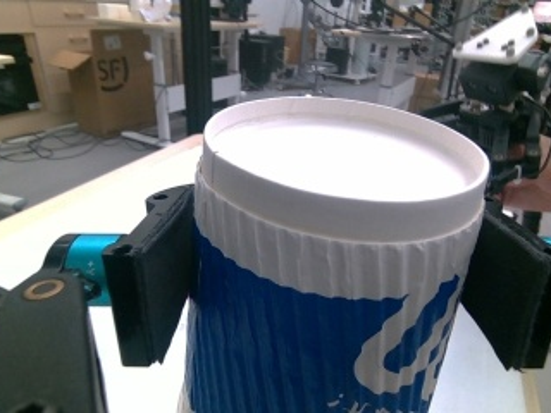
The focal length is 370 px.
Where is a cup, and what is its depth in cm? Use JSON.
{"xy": [331, 284], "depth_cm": 6.8}
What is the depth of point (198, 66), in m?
1.347
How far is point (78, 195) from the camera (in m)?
0.494
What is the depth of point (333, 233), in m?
0.065
